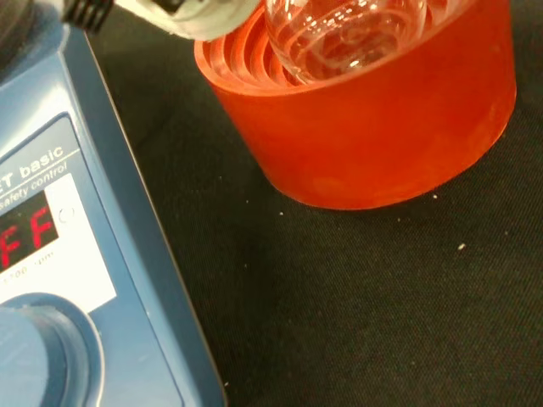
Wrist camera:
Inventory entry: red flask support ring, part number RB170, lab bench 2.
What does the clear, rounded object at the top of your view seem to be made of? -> It seems to be made of clear glass.
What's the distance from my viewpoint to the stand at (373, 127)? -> 13.7 centimeters
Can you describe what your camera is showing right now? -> A clear round vessel sits in a red stepped ring on a dark cloth, with part of a blue lab device with a red digital display on the left and a white and black part at the top edge.
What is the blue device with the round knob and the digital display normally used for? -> It looks like a laboratory hotplate stirrer, used for heating and stirring liquids.
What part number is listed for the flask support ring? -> RB170
